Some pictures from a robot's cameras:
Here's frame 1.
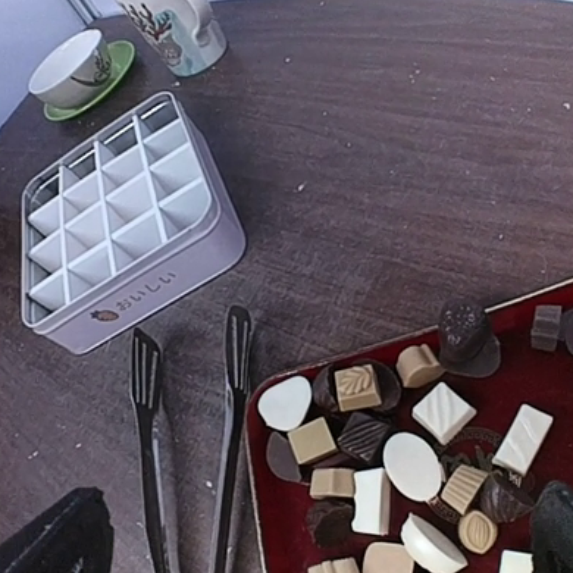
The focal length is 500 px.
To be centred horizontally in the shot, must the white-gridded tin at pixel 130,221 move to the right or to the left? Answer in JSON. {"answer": "right"}
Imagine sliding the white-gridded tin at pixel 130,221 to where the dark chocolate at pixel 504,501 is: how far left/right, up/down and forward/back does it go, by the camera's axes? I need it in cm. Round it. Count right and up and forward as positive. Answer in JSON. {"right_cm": 23, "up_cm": -15, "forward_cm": -16}
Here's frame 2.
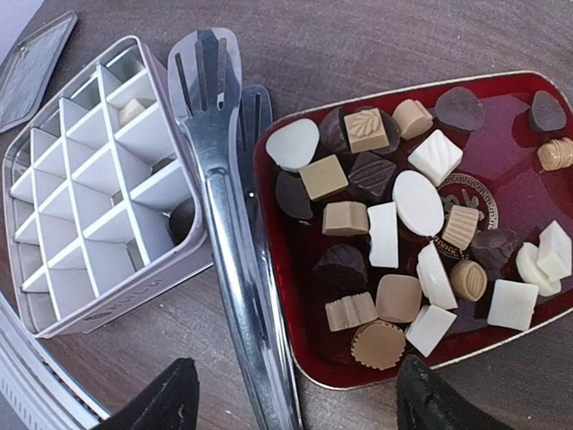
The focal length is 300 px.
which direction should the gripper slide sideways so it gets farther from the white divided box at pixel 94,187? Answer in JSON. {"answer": "right"}
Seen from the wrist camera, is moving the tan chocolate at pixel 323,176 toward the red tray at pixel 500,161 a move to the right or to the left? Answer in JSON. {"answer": "right"}
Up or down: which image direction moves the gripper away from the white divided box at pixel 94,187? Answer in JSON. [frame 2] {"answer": "down"}
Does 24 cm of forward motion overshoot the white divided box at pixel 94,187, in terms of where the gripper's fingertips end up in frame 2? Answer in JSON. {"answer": true}
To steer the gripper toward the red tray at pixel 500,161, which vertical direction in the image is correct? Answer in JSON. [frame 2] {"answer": "up"}
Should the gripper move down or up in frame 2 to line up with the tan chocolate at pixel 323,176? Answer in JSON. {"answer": "up"}
